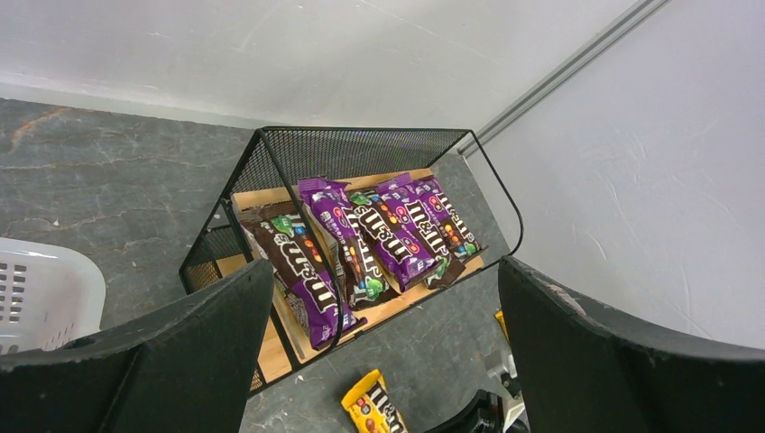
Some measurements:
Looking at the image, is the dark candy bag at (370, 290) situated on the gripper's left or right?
The answer is left.
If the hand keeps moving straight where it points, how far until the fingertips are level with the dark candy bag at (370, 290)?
The dark candy bag at (370, 290) is 3.5 inches ahead.
